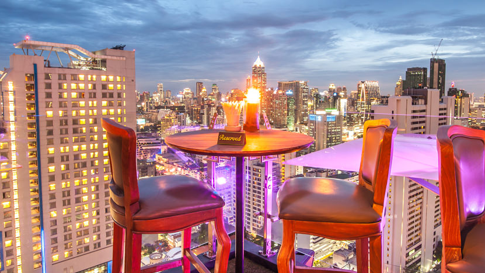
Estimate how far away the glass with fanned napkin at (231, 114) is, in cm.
186.1
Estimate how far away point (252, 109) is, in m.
2.02
